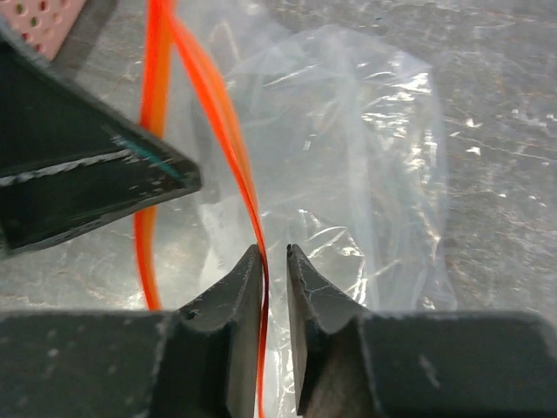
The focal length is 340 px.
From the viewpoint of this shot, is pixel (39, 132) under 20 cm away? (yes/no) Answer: yes
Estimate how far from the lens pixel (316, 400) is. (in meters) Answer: approx. 0.065 m
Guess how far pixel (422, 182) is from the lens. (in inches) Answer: approx. 11.7 in
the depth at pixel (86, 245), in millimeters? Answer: approx. 296 mm
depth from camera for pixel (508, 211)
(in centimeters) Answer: approx. 29.5 cm
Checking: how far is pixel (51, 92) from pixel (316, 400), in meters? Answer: approx. 0.120 m
